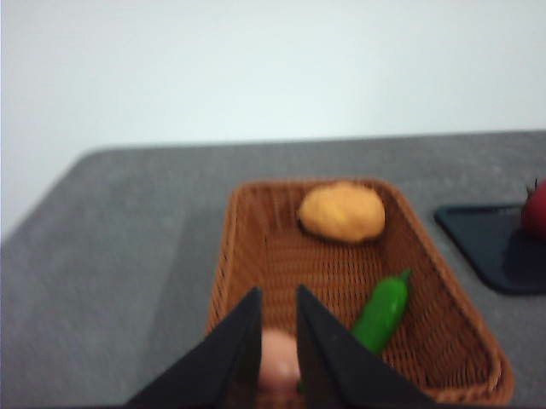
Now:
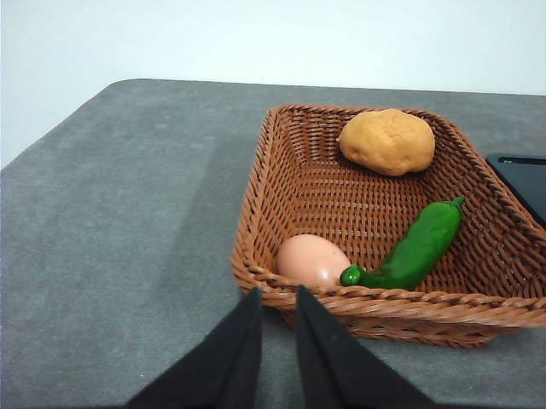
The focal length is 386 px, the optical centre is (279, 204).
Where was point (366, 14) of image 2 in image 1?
[318, 75]
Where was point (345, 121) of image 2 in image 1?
[304, 195]
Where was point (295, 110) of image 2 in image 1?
[257, 189]
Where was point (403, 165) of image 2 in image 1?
[358, 234]
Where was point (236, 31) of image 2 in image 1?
[199, 98]
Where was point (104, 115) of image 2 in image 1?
[75, 194]
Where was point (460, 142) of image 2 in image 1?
[406, 214]
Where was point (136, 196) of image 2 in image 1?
[111, 287]
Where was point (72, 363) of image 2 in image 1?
out of view
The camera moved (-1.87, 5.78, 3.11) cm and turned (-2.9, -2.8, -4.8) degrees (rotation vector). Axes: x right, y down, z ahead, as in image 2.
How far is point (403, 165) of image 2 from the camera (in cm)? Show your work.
In image 1: (358, 234)
Lens distortion: small
Without the rotation = (358, 234) rotated by (2.9, 2.8, 4.8) degrees = (376, 222)
Parallax in y = 222 − 165 = 57 px
Pixels from centre = 222 − 204 = 18 px
Depth = (focal length × move down − pixels from centre × move ahead) ÷ parallax = (386 × 5.78 − 18 × 3.11) ÷ 57 = (2231.08 − 55.98) ÷ 57 = 2175.1 ÷ 57 = 38.2 cm
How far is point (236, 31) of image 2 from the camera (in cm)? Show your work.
In image 1: (199, 98)
Lens distortion: small
Without the rotation = (199, 98) rotated by (2.9, 2.8, 4.8) degrees = (227, 72)
Parallax in y = 72 − 31 = 41 px
Pixels from centre = 72 − 204 = -132 px
Depth = (focal length × move down − pixels from centre × move ahead) ÷ parallax = (386 × 5.78 − (-132) × 3.11) ÷ 41 = (2231.08 − (-410.52)) ÷ 41 = 2641.6 ÷ 41 = 64.4 cm
